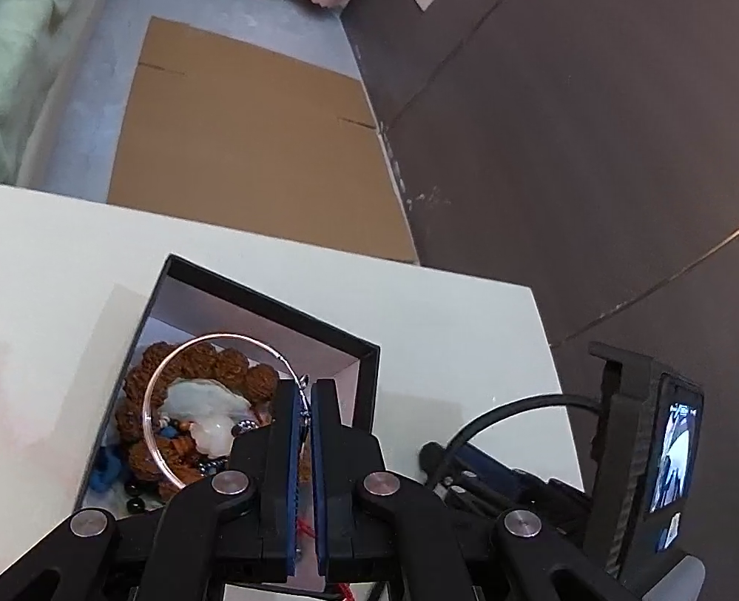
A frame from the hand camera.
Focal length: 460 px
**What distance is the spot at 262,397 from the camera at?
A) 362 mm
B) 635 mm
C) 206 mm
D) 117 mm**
C

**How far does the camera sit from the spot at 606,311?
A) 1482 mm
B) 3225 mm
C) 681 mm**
C

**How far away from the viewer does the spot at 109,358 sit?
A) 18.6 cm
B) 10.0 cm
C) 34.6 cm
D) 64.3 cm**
A

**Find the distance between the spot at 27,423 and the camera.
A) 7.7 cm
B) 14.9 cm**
B

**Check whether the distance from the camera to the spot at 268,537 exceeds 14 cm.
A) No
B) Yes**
A

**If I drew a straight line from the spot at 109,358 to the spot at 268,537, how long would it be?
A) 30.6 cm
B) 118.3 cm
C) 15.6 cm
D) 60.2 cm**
C

